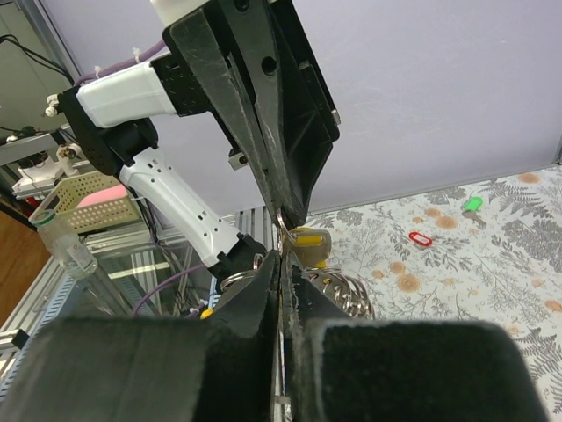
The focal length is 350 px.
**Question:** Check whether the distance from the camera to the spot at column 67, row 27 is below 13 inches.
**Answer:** no

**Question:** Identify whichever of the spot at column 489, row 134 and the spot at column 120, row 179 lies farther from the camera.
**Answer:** the spot at column 489, row 134

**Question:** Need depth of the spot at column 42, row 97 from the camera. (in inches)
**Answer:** approximately 78.0 inches

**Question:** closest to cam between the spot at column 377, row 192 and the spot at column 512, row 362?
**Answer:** the spot at column 512, row 362

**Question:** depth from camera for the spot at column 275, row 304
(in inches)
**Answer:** approximately 3.6 inches

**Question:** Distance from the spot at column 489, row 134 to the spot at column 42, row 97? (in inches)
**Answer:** approximately 90.0 inches

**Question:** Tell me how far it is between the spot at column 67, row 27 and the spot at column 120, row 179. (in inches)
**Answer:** approximately 13.2 inches

